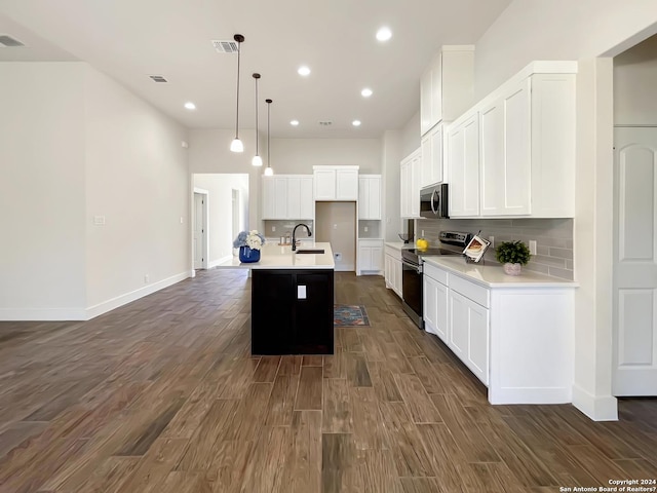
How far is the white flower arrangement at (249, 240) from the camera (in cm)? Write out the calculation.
Endpoints: (233, 240), (265, 241)
Real size ≈ 30.3 cm
Size in the image = √((265 − 233)² + (241 − 240)²) = 32 px
Focal length ≈ 320 px
Depth = focal length × real size ÷ size in the image = 320 × 30.3 ÷ 32 = 303.0 cm
